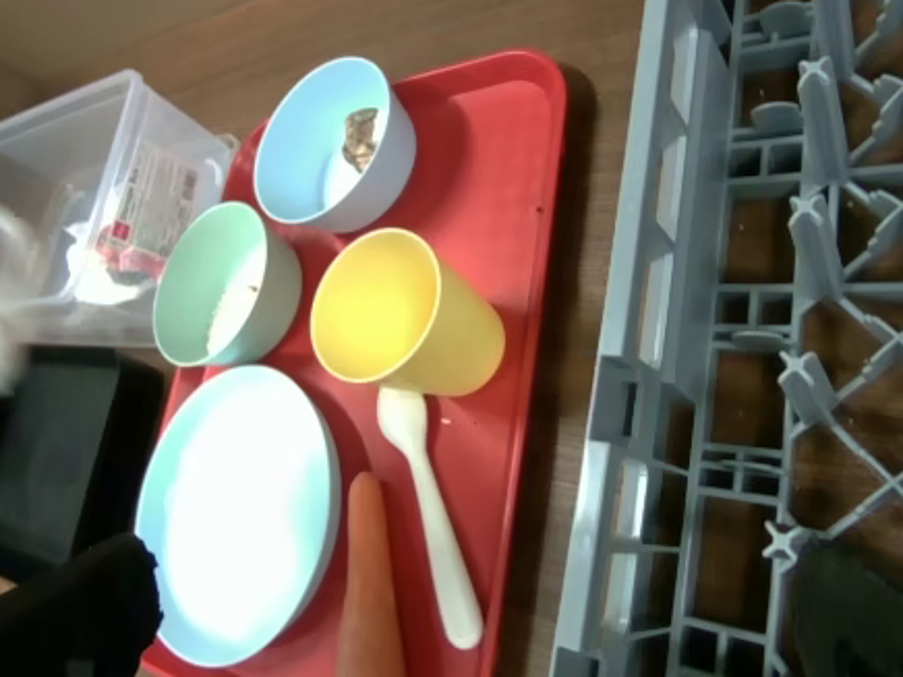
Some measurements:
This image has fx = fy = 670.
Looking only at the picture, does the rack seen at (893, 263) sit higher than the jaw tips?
Yes
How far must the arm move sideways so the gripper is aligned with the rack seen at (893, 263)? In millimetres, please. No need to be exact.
Right by 170 mm
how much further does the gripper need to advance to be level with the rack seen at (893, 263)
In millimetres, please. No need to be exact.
Around 186 mm
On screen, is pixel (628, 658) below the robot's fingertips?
Yes
